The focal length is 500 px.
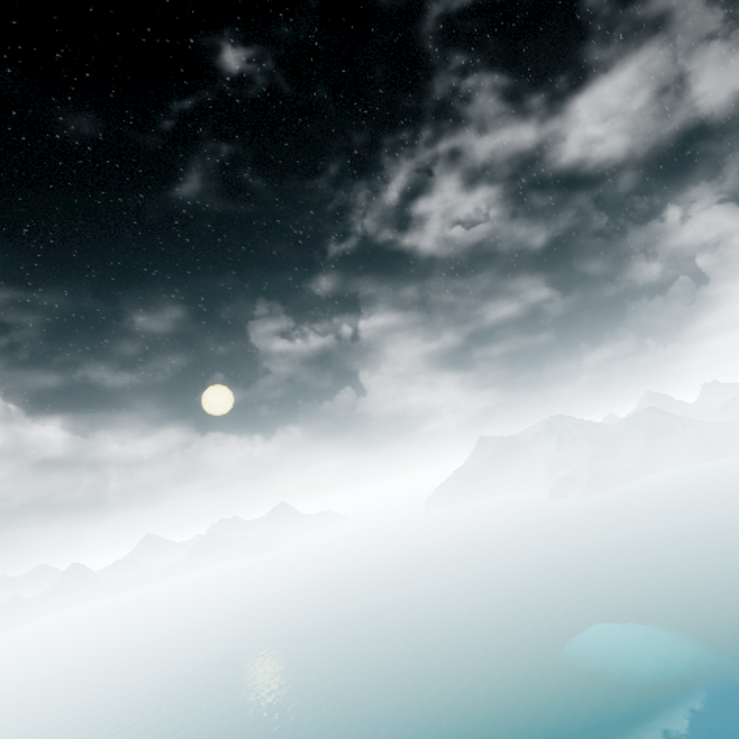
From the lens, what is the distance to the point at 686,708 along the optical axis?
68.9m

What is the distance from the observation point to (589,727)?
249ft

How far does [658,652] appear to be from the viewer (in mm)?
77737

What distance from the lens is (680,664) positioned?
74115 millimetres

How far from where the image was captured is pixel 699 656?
246 ft

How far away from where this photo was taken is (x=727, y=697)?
67813mm

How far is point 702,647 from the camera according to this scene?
256ft

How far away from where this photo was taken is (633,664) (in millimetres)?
77625

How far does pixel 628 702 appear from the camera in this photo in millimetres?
73288
